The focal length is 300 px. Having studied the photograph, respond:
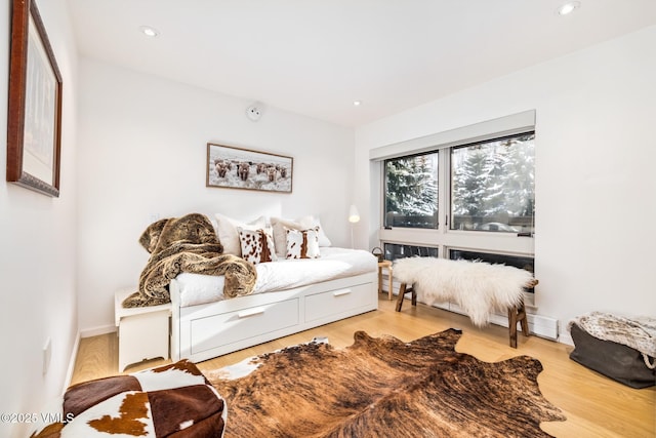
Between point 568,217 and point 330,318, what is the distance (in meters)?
2.32

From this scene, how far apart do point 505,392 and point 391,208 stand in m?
2.86

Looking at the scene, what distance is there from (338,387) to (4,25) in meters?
2.19

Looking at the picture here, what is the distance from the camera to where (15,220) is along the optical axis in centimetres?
100

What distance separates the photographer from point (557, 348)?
2535 millimetres

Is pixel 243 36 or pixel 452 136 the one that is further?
pixel 452 136

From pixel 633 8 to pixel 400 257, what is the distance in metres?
3.20

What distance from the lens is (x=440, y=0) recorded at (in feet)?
6.35

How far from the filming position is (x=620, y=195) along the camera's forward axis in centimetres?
235

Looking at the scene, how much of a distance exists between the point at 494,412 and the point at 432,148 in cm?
282

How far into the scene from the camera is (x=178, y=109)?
3100mm

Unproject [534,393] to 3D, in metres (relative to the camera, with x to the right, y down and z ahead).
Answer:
(1.27, 1.07, 1.87)

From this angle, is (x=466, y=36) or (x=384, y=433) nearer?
(x=384, y=433)

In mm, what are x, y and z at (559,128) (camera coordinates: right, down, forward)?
(2026, -790, 2668)

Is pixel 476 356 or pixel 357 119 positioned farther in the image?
pixel 357 119

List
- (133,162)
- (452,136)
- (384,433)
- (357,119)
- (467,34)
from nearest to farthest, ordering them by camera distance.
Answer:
(384,433) → (467,34) → (133,162) → (452,136) → (357,119)

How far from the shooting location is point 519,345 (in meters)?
2.60

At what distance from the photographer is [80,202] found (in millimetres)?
2629

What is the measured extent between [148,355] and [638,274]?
12.0 feet

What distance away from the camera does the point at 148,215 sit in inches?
115

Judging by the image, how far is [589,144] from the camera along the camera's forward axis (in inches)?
98.7

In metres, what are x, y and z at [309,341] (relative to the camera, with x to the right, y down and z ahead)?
(-0.16, 1.05, 2.63)

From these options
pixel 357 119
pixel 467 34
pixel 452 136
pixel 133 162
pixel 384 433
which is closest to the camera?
pixel 384 433
